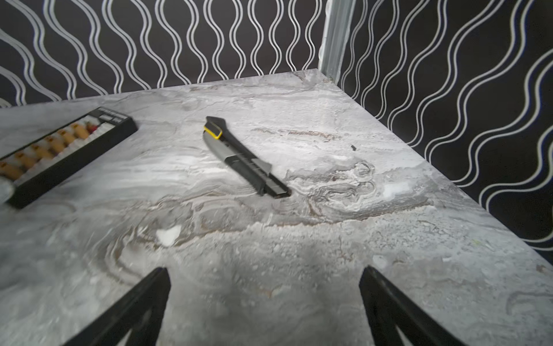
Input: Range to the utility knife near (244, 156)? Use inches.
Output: It's roughly 8.5 in from the lens.
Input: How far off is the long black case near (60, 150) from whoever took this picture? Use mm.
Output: Close to 221 mm.
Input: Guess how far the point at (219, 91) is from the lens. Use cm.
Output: That's 36.4 cm.
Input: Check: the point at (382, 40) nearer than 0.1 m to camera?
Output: no
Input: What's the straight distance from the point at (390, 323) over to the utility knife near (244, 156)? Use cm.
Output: Straight line: 17.2 cm.
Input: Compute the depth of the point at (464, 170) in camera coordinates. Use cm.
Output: Close to 24.6 cm.
